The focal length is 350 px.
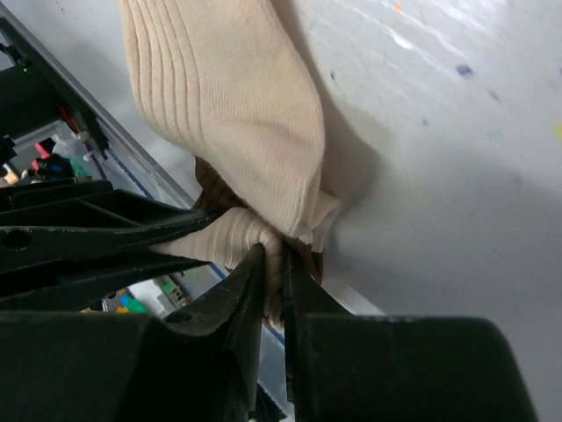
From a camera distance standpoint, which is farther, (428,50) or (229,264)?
(229,264)

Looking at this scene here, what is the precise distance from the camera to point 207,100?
109mm

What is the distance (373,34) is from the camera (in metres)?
0.068

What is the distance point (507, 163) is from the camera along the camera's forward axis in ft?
0.207

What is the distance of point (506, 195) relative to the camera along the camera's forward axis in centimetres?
6.7

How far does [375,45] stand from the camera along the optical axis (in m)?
0.069

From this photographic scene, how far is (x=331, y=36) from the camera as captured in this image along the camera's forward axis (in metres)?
0.075

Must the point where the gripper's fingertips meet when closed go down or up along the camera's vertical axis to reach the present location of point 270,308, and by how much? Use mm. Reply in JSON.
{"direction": "down", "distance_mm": 22}

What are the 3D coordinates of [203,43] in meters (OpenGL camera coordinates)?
(-0.025, 0.048, -0.099)

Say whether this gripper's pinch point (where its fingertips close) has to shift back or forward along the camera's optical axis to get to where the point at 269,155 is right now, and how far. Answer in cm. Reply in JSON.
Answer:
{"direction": "back", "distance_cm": 4.8}

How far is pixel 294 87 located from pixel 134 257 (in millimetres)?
107

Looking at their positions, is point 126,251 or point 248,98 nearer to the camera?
point 248,98

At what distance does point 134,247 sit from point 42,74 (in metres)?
0.299

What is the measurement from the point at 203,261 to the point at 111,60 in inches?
5.11

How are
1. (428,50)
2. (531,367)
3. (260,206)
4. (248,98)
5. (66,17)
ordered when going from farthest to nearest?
(66,17) → (260,206) → (248,98) → (428,50) → (531,367)

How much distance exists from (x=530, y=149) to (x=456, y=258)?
0.037m

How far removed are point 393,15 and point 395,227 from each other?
0.180ft

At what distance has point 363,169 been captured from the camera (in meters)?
0.093

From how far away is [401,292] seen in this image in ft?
0.379

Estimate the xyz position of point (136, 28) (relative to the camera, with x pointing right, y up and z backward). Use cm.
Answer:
(-4.9, 5.9, -11.1)

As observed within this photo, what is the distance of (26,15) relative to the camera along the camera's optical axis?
29.5 centimetres

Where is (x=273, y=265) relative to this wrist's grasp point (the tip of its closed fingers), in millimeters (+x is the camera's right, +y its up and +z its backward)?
(-1, -4, 10)

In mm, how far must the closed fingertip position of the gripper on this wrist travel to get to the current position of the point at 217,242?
26

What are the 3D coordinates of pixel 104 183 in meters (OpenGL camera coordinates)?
(-0.105, 0.015, -0.196)

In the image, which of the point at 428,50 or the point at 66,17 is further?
the point at 66,17

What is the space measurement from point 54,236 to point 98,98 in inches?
7.10

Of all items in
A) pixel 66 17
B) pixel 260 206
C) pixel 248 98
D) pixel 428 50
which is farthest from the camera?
pixel 66 17
